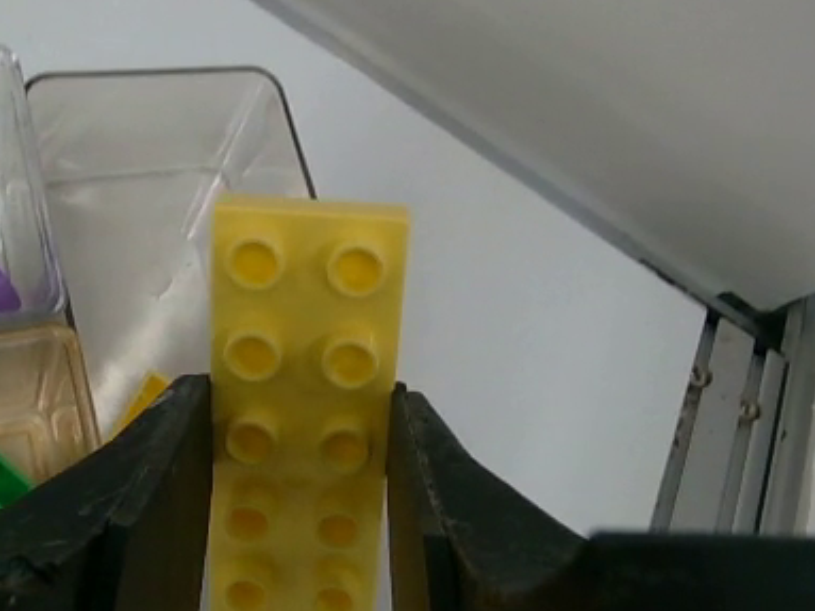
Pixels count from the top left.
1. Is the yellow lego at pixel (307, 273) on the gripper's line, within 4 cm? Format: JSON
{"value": true}
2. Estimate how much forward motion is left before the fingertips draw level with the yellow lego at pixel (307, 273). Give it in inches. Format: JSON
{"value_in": 0.3}
